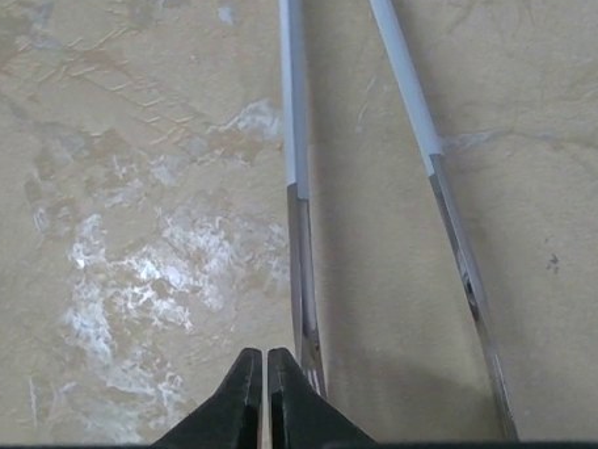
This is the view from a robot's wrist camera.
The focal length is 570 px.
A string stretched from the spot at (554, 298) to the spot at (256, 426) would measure 0.132 metres.
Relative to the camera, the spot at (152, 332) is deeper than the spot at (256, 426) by 0.119 metres.
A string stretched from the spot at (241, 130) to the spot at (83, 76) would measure 0.074 metres.
